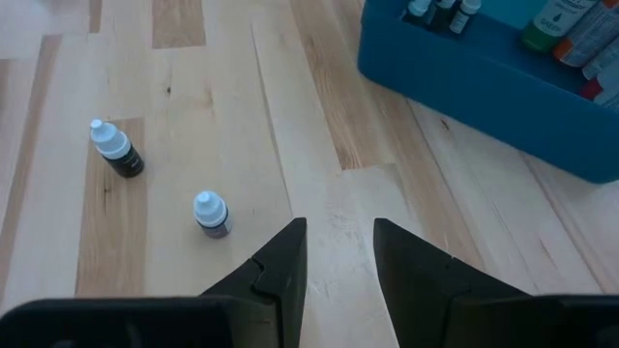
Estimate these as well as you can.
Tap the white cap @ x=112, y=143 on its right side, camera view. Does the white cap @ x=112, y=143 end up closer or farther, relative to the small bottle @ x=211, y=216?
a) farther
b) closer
a
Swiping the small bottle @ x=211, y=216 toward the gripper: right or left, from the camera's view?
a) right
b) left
a
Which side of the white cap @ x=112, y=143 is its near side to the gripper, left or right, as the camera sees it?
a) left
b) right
b
